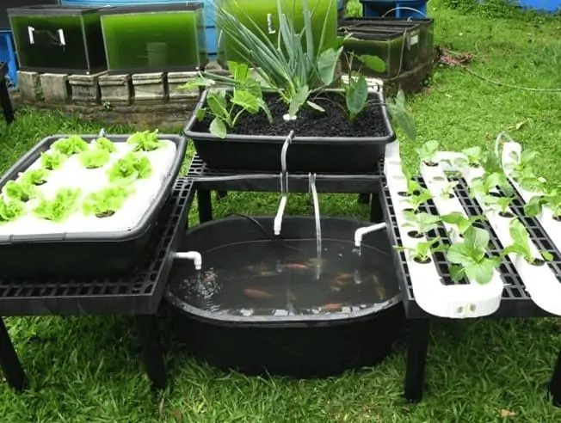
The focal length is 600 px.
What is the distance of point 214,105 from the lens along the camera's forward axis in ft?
6.50

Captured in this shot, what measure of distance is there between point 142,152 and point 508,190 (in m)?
1.06

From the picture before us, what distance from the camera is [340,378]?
1.56 metres

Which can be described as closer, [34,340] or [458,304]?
[458,304]

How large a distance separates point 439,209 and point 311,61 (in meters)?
0.77

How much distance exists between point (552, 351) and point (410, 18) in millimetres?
3424

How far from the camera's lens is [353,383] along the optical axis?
1.55 m

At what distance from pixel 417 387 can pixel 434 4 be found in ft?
23.0

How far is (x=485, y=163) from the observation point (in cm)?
176

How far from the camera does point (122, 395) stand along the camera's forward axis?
1.54m

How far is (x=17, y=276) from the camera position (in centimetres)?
141

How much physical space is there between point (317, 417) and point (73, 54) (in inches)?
102

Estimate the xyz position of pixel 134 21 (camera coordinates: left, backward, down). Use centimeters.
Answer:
(75, -312, -98)

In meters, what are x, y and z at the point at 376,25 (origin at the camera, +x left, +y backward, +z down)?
(-0.70, -4.37, -1.35)

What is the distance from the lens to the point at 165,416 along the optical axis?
1490 millimetres

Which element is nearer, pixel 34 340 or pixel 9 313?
pixel 9 313

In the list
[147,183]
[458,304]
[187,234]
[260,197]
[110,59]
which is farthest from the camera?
[110,59]

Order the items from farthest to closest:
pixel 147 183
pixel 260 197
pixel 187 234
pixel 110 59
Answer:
pixel 110 59, pixel 260 197, pixel 187 234, pixel 147 183

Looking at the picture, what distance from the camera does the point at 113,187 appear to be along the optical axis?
1481 millimetres

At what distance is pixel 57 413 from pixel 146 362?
257 millimetres

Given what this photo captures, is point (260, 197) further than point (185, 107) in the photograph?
No

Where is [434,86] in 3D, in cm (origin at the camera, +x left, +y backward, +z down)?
(-108, -422, -88)

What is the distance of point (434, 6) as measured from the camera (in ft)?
24.7
